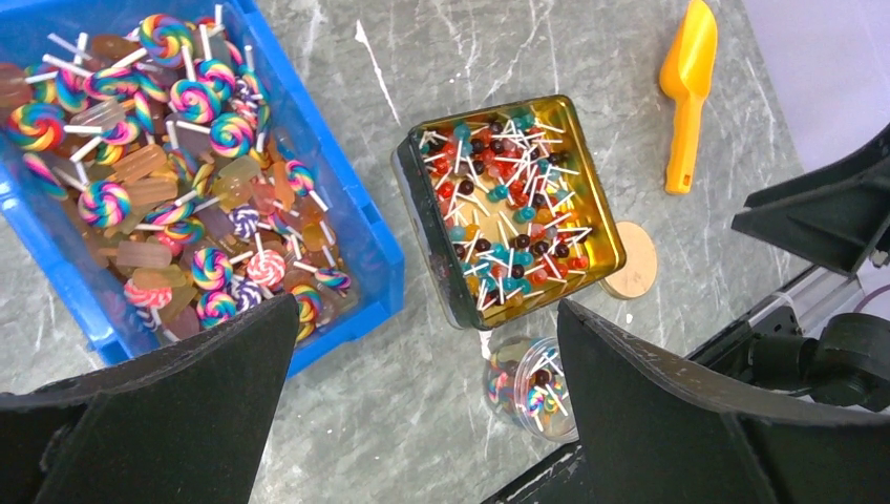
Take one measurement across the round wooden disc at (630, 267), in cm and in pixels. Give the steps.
Physical span: about 8.1 cm
Edge pixels: (622, 298), (642, 229)
Apparent span = sqrt((642 - 622)^2 + (298 - 229)^2) = 72 px
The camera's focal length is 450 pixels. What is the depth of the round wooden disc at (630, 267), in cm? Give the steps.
Distance from the camera = focal length * physical span / apparent span = 450 * 8.1 / 72 = 50.6 cm
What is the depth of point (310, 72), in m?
0.375
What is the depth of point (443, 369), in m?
0.390
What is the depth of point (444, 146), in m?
0.399
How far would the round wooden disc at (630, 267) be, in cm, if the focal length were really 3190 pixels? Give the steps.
Distance from the camera = focal length * physical span / apparent span = 3190 * 8.1 / 72 = 358.9 cm
